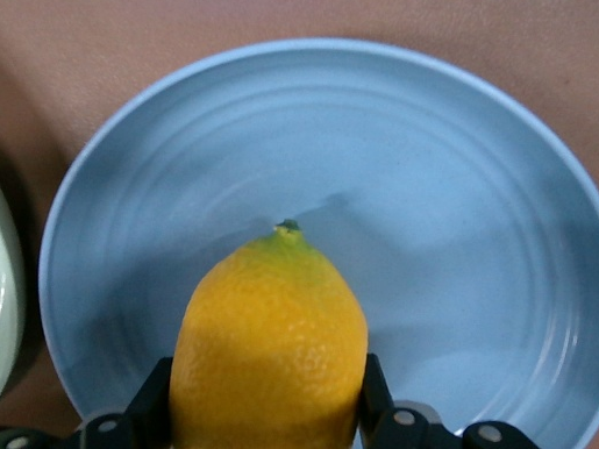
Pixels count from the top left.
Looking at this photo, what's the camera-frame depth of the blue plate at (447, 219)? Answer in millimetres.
About 146 millimetres.
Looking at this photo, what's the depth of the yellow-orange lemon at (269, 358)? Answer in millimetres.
About 118 millimetres.
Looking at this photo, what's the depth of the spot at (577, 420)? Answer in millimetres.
About 151 millimetres.
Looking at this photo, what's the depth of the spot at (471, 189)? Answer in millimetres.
About 142 millimetres.
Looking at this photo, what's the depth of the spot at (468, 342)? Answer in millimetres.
About 159 millimetres.
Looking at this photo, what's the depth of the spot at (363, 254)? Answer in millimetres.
About 154 millimetres.
